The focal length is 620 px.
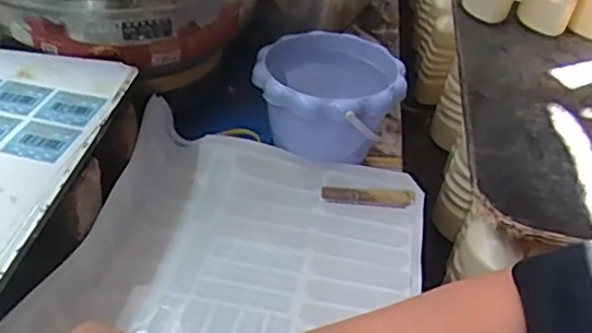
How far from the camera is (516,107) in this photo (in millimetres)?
801

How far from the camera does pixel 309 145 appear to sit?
64.5 centimetres

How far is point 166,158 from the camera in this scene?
65.5cm

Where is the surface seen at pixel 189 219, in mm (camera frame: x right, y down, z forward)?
(-106, 53, 612)

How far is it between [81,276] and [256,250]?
0.525 feet

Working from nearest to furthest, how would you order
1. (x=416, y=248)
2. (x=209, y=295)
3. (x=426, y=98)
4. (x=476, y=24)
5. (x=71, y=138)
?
1. (x=71, y=138)
2. (x=209, y=295)
3. (x=416, y=248)
4. (x=476, y=24)
5. (x=426, y=98)

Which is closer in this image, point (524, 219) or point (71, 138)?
point (71, 138)

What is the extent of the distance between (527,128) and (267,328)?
0.436 m

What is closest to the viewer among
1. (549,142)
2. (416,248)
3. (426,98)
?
(416,248)

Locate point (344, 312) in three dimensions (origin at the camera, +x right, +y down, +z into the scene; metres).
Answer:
(0.043, 0.128, 0.541)

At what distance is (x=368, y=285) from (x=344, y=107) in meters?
0.168

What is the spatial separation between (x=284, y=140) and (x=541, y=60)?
0.491m

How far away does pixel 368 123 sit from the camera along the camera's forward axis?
1.990ft

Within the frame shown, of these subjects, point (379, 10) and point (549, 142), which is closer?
point (549, 142)

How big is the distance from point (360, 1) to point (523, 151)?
1.634 feet

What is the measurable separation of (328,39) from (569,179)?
312 mm

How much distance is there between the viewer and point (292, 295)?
54.9 centimetres

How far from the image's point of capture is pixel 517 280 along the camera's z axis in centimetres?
37.9

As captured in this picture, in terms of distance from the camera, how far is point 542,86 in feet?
2.830

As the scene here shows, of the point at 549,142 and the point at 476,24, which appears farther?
the point at 476,24

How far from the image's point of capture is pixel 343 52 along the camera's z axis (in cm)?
70.9

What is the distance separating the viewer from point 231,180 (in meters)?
0.653

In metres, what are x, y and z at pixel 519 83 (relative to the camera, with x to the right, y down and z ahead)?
(0.309, -0.115, 0.860)
